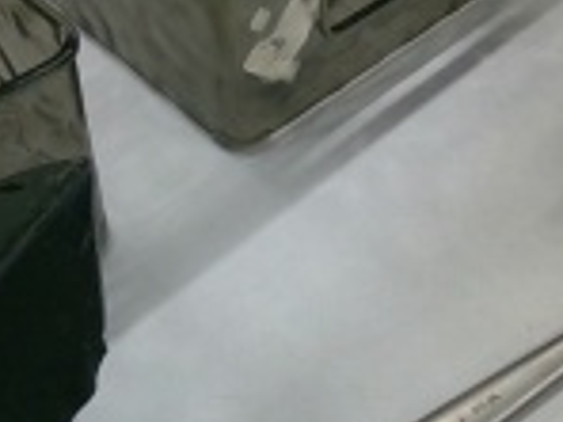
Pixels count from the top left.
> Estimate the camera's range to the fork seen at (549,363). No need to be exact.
224 mm
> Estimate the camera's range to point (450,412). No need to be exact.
215 mm
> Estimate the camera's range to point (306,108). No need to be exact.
278 mm
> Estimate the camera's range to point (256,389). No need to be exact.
219 mm
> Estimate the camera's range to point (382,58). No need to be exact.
295 mm
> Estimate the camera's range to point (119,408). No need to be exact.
216 mm
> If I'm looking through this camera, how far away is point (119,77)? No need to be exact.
289 mm
